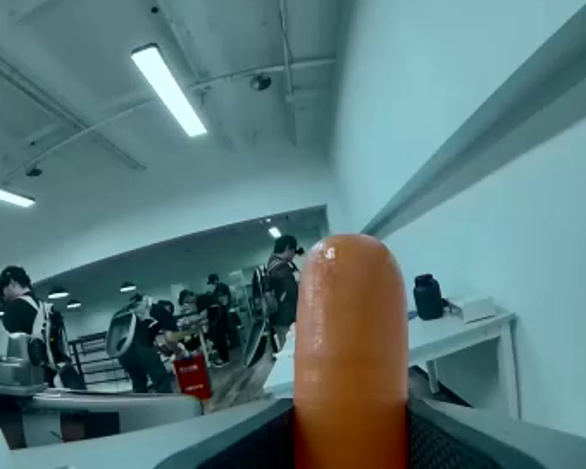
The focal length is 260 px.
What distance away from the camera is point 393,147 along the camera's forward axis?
144.6 centimetres

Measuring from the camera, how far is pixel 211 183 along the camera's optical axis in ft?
12.474

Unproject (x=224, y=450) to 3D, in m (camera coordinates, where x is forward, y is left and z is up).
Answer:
(0.055, 0.020, -0.055)

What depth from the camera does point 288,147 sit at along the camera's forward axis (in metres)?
3.887

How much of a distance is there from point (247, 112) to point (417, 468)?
11.364 feet

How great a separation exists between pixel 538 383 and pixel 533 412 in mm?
160

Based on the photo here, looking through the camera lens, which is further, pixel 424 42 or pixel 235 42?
pixel 235 42

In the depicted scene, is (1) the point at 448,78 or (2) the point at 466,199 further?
(2) the point at 466,199

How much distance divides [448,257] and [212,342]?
404.4 cm

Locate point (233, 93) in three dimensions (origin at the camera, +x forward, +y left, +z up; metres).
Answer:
(2.714, 0.673, 1.502)

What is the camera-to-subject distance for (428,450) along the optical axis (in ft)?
0.191

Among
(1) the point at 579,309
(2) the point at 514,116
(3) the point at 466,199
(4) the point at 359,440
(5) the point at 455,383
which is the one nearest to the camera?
(4) the point at 359,440

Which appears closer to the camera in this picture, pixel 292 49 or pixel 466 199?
pixel 466 199

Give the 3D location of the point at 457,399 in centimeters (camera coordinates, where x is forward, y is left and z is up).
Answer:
(119.0, -97.8, -101.2)

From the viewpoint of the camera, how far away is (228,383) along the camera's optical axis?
10.128 ft

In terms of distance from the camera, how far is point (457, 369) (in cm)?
118.5

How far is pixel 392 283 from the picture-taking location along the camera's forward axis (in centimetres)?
9.1

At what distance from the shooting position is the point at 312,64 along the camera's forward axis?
2312 mm

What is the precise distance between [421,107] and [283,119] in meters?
2.609

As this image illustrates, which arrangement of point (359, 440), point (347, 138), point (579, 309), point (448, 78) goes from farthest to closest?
point (347, 138), point (448, 78), point (579, 309), point (359, 440)

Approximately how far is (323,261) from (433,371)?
1916mm

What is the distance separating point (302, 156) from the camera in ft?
12.695

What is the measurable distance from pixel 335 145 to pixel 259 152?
1232 mm
